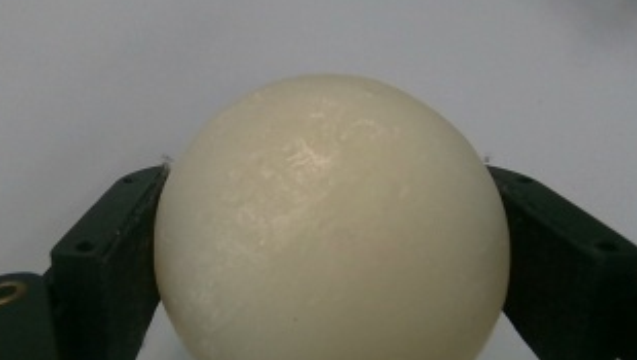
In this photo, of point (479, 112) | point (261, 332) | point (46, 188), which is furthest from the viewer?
point (479, 112)

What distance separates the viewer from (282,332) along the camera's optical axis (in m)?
0.069

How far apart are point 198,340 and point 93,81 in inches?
5.54

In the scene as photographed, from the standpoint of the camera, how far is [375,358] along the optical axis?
0.230ft

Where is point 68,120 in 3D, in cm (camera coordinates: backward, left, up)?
(-16.5, 9.8, 2.3)

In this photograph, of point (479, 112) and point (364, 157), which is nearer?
point (364, 157)

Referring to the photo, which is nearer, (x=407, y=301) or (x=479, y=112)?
(x=407, y=301)

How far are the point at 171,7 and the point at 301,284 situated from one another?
6.53 inches

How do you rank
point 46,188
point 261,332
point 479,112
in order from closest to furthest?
1. point 261,332
2. point 46,188
3. point 479,112

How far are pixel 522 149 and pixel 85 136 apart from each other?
0.170 meters

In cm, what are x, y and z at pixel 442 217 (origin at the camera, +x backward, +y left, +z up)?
(-7.5, -2.0, -0.6)

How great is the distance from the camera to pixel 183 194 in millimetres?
77

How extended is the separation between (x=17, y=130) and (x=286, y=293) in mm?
149

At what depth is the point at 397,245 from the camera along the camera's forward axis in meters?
0.071

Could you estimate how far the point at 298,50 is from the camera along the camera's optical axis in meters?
0.189

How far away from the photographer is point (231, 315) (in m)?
0.070

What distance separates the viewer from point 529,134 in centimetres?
18.5

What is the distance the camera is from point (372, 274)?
0.230ft

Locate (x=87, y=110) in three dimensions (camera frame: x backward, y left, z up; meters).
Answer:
(-0.167, 0.091, 0.028)

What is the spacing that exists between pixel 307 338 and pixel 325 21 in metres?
0.159

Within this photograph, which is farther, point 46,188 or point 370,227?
point 46,188

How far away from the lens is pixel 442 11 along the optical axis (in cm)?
20.6

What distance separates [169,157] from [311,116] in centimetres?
10.2
